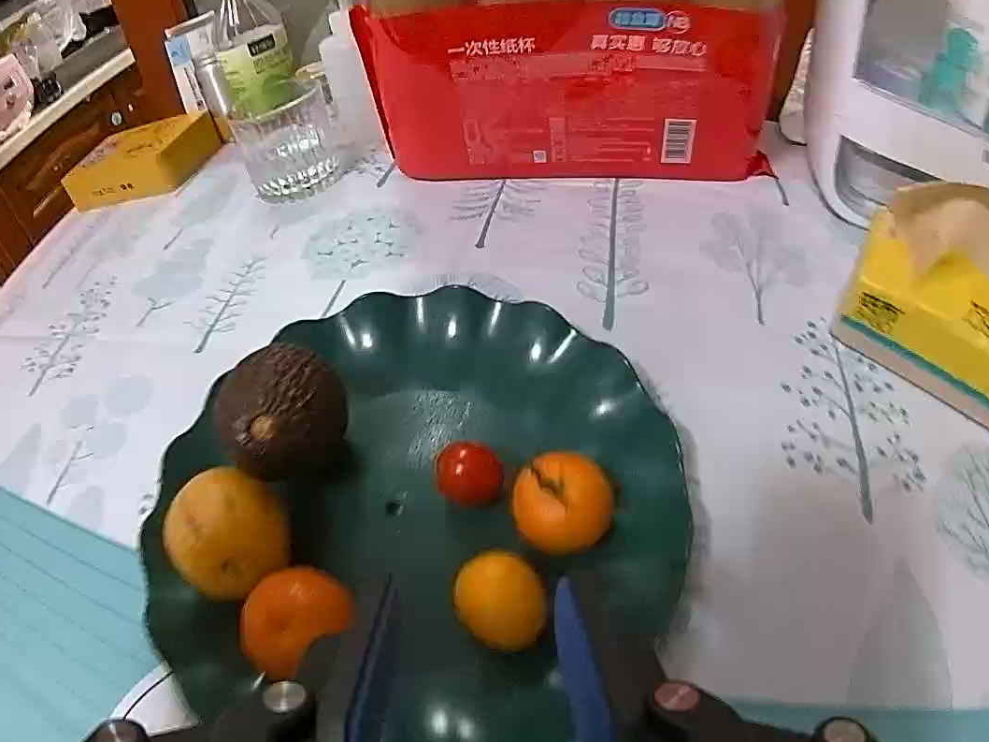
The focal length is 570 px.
true width of the cherry tomato seen at x=466, y=468 (mm): 27
Distance (the cherry tomato seen at x=466, y=468, the green wavy plate seen at x=451, y=363) (mm): 75
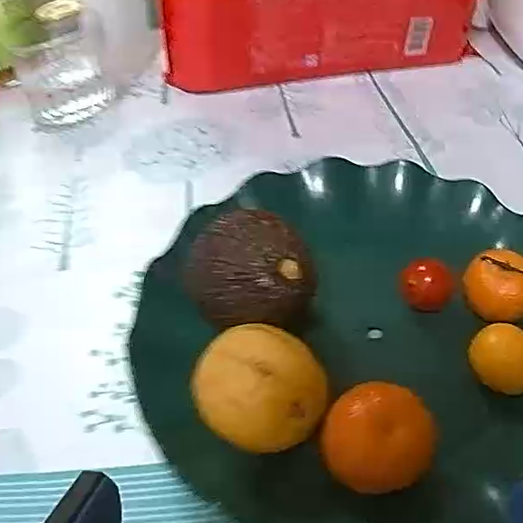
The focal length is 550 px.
true width of the orange seen at x=378, y=436 (mm): 46
Distance (the green plate seen at x=363, y=220, the orange seen at x=378, y=436) (mm): 157
